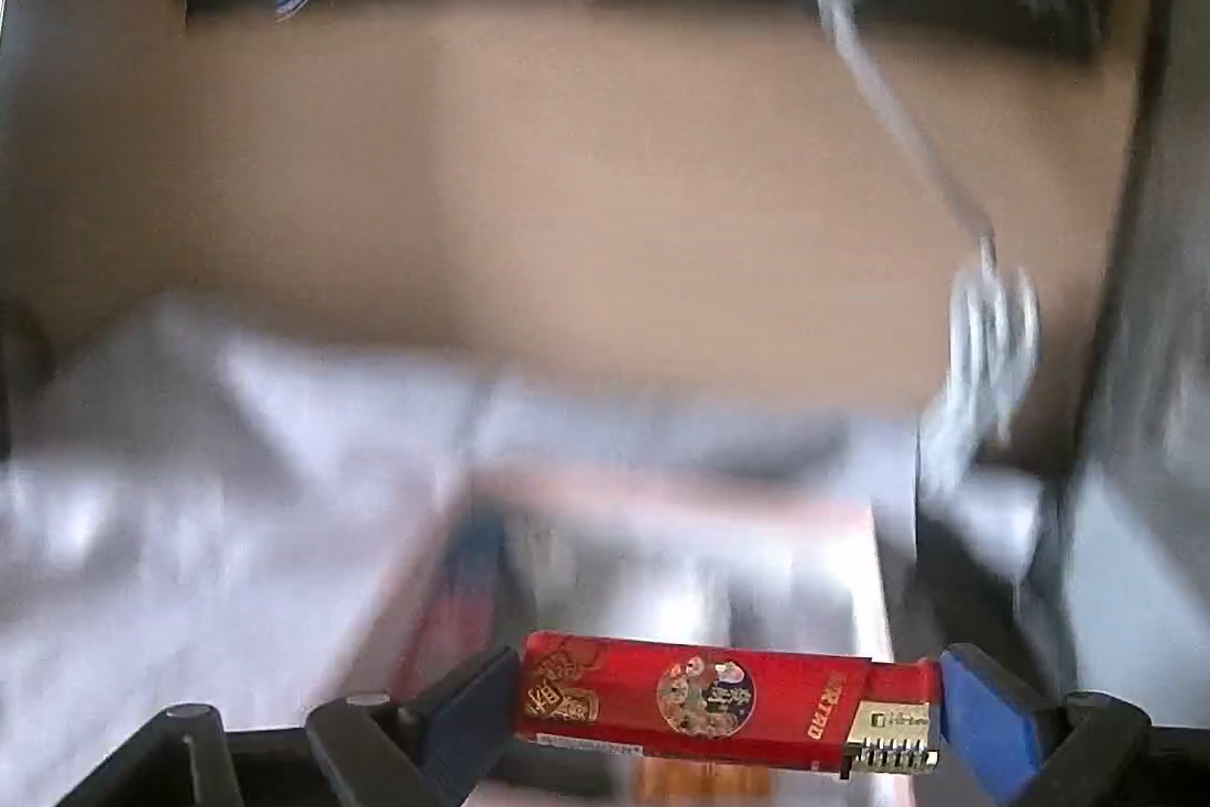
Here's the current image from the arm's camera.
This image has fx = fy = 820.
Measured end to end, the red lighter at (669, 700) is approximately 68 mm.
